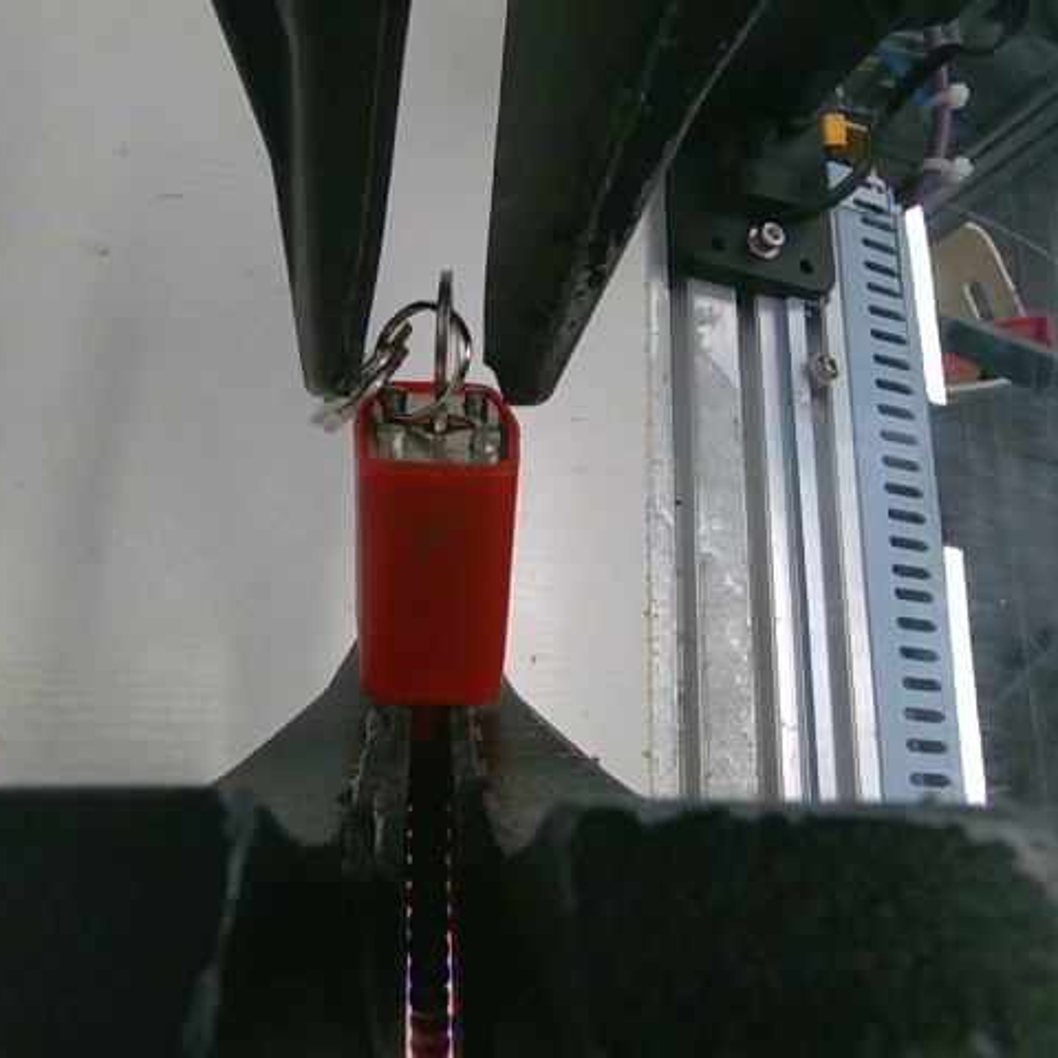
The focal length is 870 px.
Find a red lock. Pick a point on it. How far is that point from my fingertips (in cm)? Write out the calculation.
Where the fingertips would meet: at (431, 642), depth ≈ 14.9 cm
Red lock: at (437, 479), depth ≈ 9.0 cm
Forward = object depth - fingertip depth = 9.0 - 14.9 = -5.9 cm
Right of the fingertips ≈ 0.1 cm
Down from the fingertips ≈ -2.4 cm
Total distance = √(forward² + right² + down²) = √((-5.9)² + 0.1² + (-2.4)²) = 6.4 cm
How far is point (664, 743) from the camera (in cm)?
27.5
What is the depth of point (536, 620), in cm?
27.1
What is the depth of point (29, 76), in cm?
26.7
